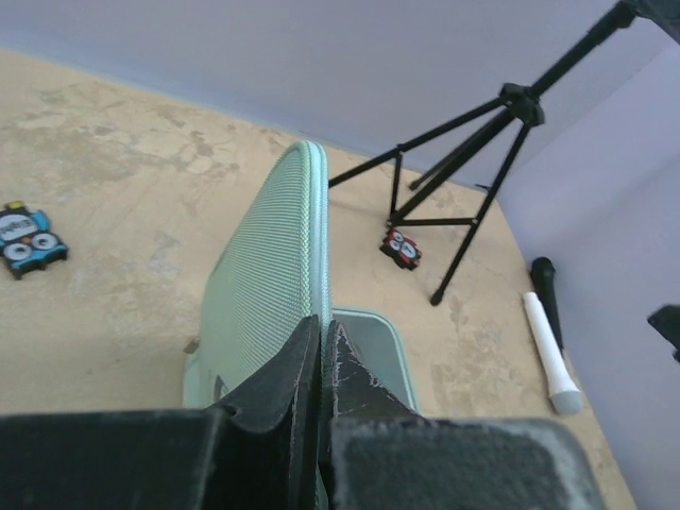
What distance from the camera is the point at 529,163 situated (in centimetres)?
96.6

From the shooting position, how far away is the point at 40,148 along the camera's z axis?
1.487 ft

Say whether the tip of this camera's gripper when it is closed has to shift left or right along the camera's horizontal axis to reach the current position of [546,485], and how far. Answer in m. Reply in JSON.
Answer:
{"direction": "right", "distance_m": 0.023}

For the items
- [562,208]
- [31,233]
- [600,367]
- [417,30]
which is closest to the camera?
[31,233]

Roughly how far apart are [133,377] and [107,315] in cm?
6.8

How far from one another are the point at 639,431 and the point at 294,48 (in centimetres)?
85.6

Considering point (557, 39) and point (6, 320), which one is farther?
point (557, 39)

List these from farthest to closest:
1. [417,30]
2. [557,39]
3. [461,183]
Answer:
[461,183]
[557,39]
[417,30]

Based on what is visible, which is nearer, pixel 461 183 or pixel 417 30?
pixel 417 30

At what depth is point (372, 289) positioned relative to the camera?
61.8cm

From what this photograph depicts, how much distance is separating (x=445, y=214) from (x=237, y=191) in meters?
0.441

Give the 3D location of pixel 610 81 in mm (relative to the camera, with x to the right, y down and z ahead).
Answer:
(516, -347, 802)

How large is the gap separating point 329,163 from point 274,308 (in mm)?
574

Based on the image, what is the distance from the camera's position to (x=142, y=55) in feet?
1.852

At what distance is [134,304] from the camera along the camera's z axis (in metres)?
0.424

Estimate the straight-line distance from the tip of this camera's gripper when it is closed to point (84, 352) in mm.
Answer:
334

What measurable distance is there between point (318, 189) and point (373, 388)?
4.59 inches

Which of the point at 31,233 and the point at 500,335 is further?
the point at 500,335

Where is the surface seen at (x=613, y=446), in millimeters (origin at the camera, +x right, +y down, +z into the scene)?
(485, 342, 744)

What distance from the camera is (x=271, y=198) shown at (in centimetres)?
21.5

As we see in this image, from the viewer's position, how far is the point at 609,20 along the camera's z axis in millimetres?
383

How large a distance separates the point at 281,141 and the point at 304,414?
2.126ft

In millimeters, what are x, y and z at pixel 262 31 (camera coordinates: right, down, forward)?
(-117, -317, 574)

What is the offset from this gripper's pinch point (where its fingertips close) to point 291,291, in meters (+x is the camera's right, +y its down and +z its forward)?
(-0.014, -0.011, 0.018)

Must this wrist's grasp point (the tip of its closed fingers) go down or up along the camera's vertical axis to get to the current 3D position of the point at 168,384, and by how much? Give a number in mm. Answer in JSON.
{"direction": "down", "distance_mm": 99}

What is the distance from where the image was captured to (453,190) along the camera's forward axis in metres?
0.908

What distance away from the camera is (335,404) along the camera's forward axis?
0.076m
